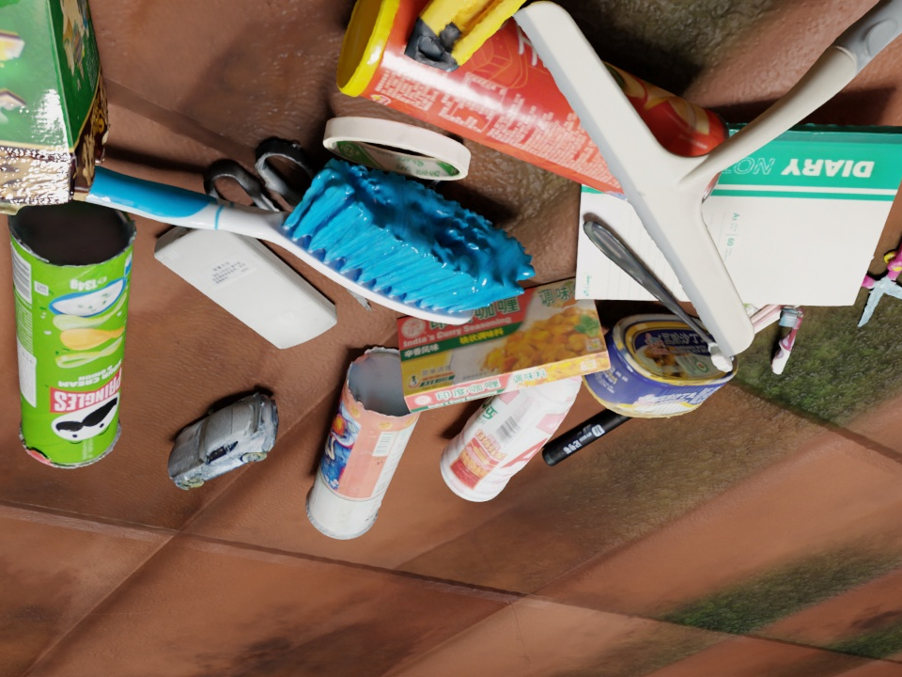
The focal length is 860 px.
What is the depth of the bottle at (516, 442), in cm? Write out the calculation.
Opposite edges: (580, 376), (464, 500)
Physical size across the line of sight: about 15.0 cm
Size in pixels = sqrt((580 - 464)^2 + (500 - 376)^2) = 170 px
Distance = focal length * physical size / size in pixels = 860 * 15.0 / 170 = 75.9 cm
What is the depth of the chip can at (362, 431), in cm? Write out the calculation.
Opposite edges: (397, 349), (337, 539)
Physical size across the line of sight: about 17.7 cm
Size in pixels = sqrt((397 - 337)^2 + (539 - 349)^2) = 199 px
Distance = focal length * physical size / size in pixels = 860 * 17.7 / 199 = 76.5 cm
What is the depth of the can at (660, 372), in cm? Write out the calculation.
Opposite edges: (609, 332), (698, 407)
Physical size across the line of sight: about 9.6 cm
Size in pixels = sqrt((698 - 609)^2 + (407 - 332)^2) = 116 px
Distance = focal length * physical size / size in pixels = 860 * 9.6 / 116 = 71.2 cm
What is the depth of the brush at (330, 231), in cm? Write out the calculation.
Opposite edges: (99, 166), (489, 305)
Physical size across the line of sight: about 25.3 cm
Size in pixels = sqrt((489 - 99)^2 + (305 - 166)^2) = 414 px
Distance = focal length * physical size / size in pixels = 860 * 25.3 / 414 = 52.6 cm
